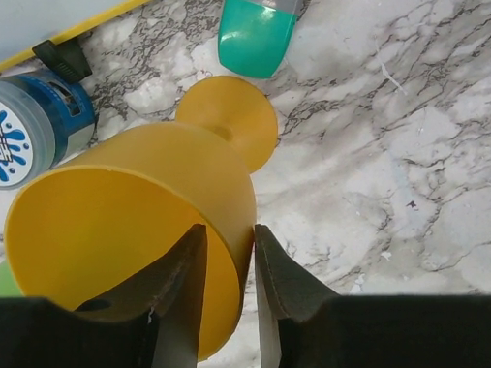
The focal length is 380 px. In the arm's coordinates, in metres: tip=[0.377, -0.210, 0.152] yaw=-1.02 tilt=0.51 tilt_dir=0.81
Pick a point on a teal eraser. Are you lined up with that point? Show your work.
Teal eraser: at (259, 15)
Where the gripper would land: (264, 142)
Offset right in the image: about -0.001 m
Offset up in the image: about 0.082 m
Image right, in the arm's axes = (cos(yaw), sin(yaw)) = (cos(-1.02), sin(-1.02)) = (0.523, -0.852)
Image up, in the arm's axes = (-sin(yaw), cos(yaw)) = (0.852, 0.523)
Move = offset right * image right + offset up * image up = -0.001 * (0.523, -0.852) + 0.082 * (0.852, 0.523) = (0.069, 0.044) m
Goal = tip + move = (0.377, -0.210) + (0.069, 0.044) = (0.446, -0.166) m
Length of the move = sqrt(0.069^2 + 0.044^2) = 0.082 m
Lined up (within 0.02 m)? 0.082 >= 0.02, so no
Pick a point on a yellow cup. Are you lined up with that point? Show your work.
Yellow cup: at (97, 218)
Where the gripper would land: (264, 142)
Offset right in the image: about -0.062 m
Offset up in the image: about -0.003 m
Image right, in the arm's axes = (cos(yaw), sin(yaw)) = (cos(-1.02), sin(-1.02)) = (0.523, -0.852)
Image up, in the arm's axes = (-sin(yaw), cos(yaw)) = (0.852, 0.523)
Move = offset right * image right + offset up * image up = -0.062 * (0.523, -0.852) + (-0.003) * (0.852, 0.523) = (-0.035, 0.051) m
Goal = tip + move = (0.377, -0.210) + (-0.035, 0.051) = (0.342, -0.159) m
Length of the move = sqrt((-0.035)^2 + 0.051^2) = 0.062 m
Lined up (within 0.02 m)? 0.062 >= 0.02, so no
